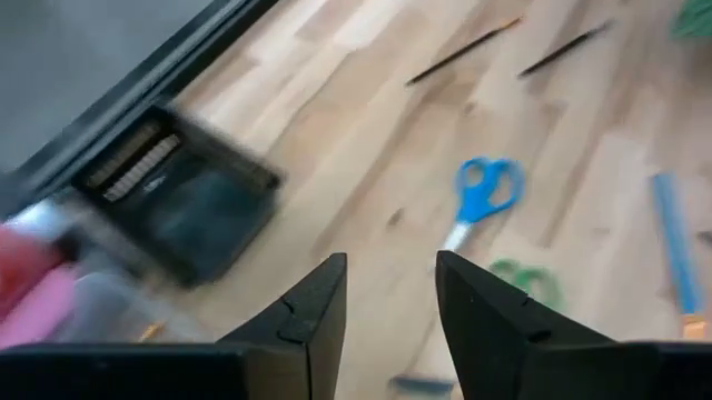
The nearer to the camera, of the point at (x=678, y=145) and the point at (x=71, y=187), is the point at (x=71, y=187).
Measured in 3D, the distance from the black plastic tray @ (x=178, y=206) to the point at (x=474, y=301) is 0.32 m.
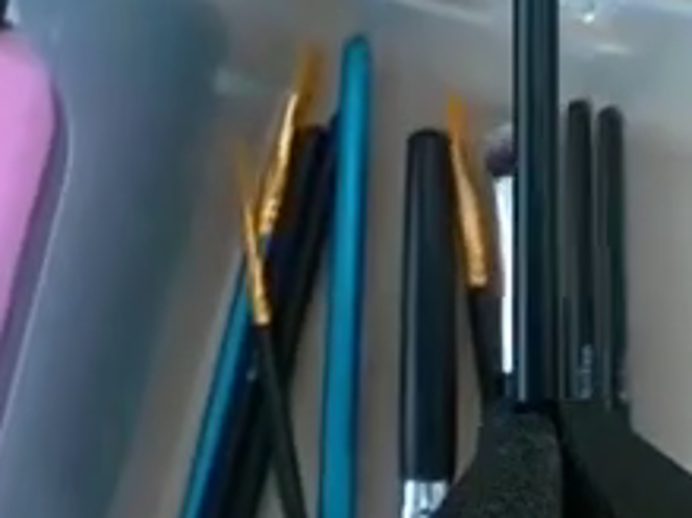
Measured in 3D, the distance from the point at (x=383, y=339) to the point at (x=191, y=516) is 0.06 m.
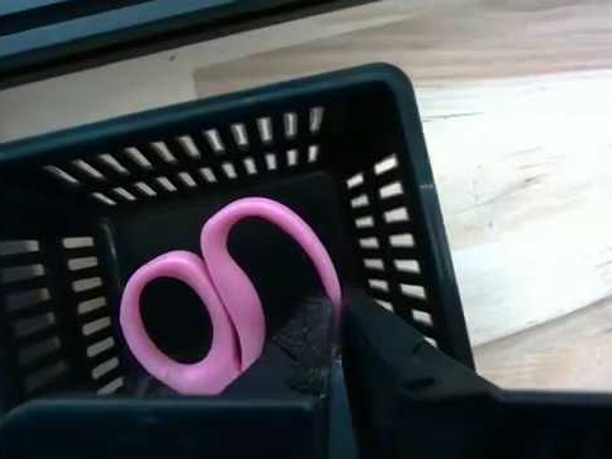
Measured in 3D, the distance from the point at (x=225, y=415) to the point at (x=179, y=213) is 0.12 m.
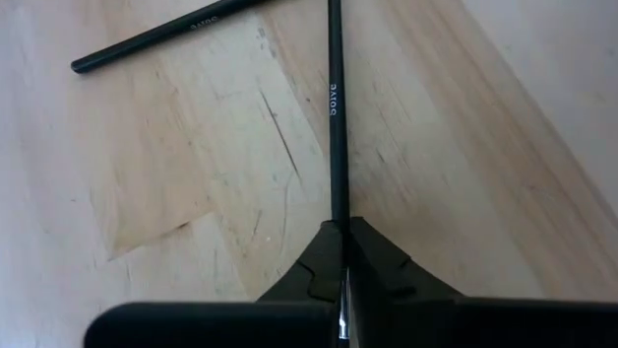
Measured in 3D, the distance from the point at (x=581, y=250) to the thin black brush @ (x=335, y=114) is 0.09 m.
